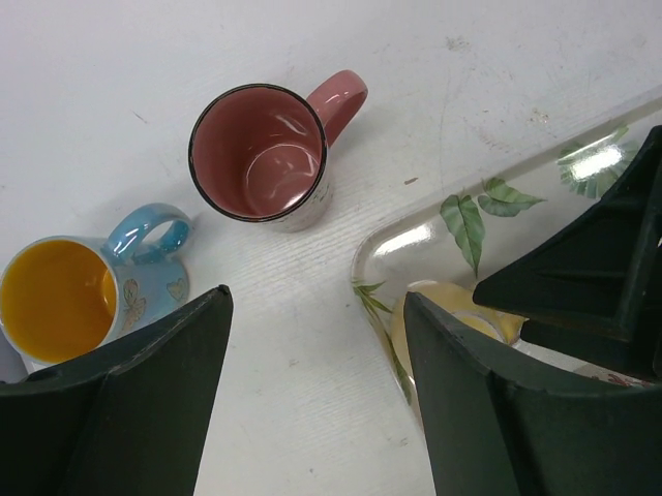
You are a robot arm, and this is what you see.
Would the gripper have to move left or right to meet the pink mug at column 261, row 138?
=> Left.
How far is the fingertip position from the tray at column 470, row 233?
=> 242 millimeters.
remaining end effector advance to the handle at column 341, row 95?
=> 162 millimeters.
